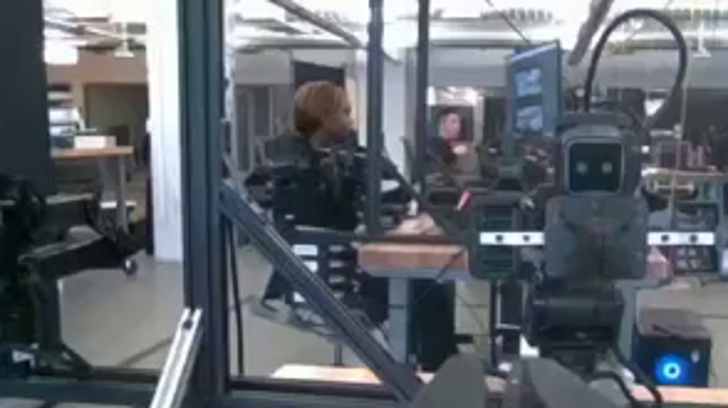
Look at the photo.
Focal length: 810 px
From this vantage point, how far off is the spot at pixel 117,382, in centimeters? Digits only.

82.4

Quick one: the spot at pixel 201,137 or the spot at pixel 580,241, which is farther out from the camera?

spot at pixel 201,137

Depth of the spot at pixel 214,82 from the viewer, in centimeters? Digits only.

78.9

